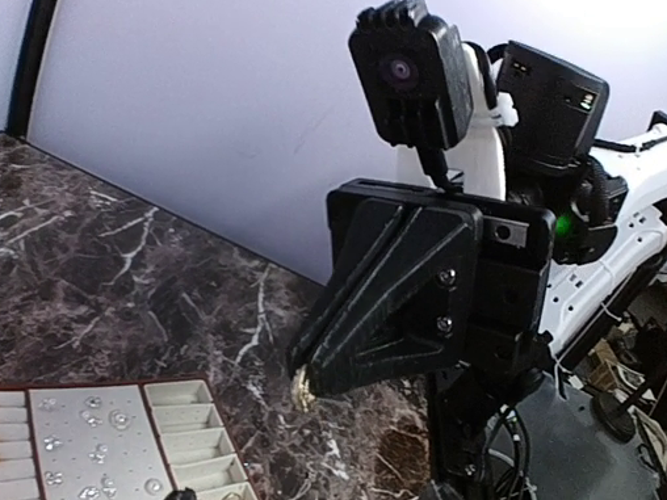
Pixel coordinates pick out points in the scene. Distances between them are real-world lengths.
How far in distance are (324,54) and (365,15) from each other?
17.46 inches

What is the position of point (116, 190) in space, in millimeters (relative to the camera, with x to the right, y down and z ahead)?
(-296, -84, 565)

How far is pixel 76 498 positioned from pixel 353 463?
0.246m

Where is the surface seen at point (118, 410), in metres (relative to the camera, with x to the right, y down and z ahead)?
(-0.156, 0.117, 0.288)

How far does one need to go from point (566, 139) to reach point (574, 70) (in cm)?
3.6

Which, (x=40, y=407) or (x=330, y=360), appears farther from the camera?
(x=40, y=407)

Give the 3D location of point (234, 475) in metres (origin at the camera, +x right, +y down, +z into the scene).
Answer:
(-0.071, 0.165, 0.296)

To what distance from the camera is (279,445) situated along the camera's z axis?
1.191 ft

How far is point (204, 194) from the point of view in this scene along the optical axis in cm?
64.7

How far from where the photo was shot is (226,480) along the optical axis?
28.9 centimetres

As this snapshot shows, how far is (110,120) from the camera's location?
61.2cm

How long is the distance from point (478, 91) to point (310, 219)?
0.496 m

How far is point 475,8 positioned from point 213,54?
352 millimetres

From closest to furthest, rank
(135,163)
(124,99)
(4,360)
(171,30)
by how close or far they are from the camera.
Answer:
(4,360) < (171,30) < (124,99) < (135,163)

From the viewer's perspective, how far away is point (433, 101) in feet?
0.486

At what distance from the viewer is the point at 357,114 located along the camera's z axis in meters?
0.577

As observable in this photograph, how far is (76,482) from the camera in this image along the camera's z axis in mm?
227

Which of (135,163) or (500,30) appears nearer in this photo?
(500,30)

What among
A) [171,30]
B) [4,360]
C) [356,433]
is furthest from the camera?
[171,30]

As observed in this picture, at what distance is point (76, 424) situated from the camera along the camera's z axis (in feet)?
0.858

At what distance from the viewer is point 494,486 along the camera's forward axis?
43.2 centimetres

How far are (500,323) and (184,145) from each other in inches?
21.88

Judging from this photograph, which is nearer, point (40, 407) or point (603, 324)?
point (40, 407)
